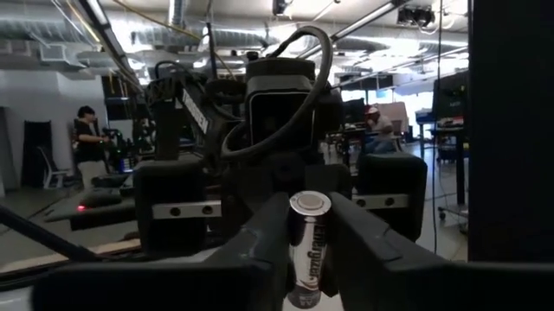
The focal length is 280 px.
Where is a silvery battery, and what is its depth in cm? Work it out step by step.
Position in the image: (310, 202)
Edges: (291, 249), (325, 250)
Span in pixels = sqrt((325 - 291)^2 + (250 - 249)^2) = 34 px
Real span ≈ 1.2 cm
Distance = focal length * real span / span in pixels = 280 * 1.2 / 34 = 9.9 cm
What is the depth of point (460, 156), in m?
3.04
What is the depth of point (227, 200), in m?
0.17
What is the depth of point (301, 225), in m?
0.10
